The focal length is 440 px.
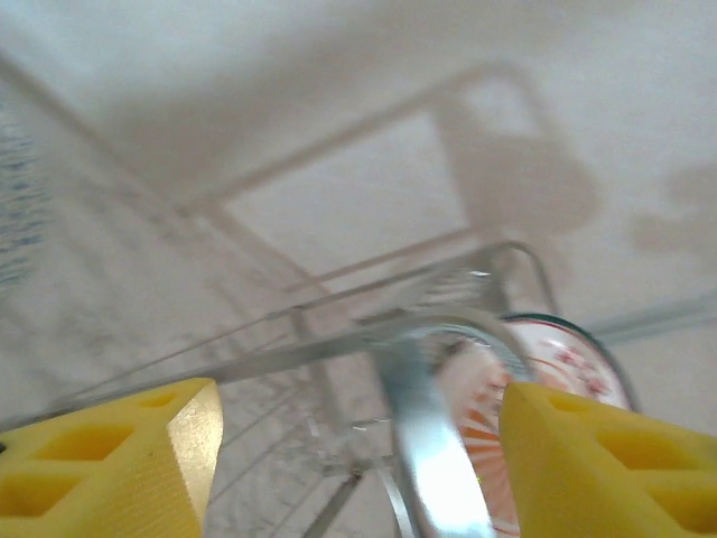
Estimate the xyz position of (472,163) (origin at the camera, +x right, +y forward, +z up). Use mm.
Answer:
(138, 524, 124)

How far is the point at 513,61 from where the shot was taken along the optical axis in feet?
1.383

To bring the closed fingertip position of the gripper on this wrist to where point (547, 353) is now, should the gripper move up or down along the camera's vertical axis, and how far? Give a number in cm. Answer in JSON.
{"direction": "down", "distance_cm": 2.9}

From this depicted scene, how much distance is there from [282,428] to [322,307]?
231 mm

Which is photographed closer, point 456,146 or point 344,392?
point 456,146

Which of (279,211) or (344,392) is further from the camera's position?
(344,392)

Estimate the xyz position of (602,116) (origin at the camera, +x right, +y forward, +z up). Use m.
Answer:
(0.263, 0.466, 0.162)

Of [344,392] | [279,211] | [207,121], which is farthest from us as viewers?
[344,392]

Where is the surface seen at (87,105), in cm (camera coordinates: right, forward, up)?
(-29.6, 47.7, 17.7)

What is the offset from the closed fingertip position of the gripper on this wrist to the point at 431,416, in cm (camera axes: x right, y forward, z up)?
(3.7, 12.7, -4.6)

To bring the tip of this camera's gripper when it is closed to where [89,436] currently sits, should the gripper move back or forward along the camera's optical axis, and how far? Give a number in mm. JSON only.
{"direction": "back", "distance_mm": 24}

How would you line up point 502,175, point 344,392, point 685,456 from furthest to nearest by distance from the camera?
point 344,392 > point 502,175 > point 685,456

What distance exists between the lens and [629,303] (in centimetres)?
77.6

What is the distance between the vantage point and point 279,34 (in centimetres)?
40.9

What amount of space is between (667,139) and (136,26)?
22.35 inches

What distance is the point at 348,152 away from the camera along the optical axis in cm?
51.8

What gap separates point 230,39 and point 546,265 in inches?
21.29

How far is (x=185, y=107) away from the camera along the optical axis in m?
0.475

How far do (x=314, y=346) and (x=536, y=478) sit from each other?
15.3 cm

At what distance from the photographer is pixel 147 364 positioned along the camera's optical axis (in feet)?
1.592

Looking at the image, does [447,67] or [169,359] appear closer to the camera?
[447,67]

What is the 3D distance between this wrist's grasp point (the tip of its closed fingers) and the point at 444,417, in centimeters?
14.0

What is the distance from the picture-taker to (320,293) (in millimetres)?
763

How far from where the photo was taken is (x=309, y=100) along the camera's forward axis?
0.463 metres

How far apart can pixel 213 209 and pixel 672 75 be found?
1.799ft

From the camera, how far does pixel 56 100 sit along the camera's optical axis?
1.550ft

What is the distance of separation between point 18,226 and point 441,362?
1.304ft
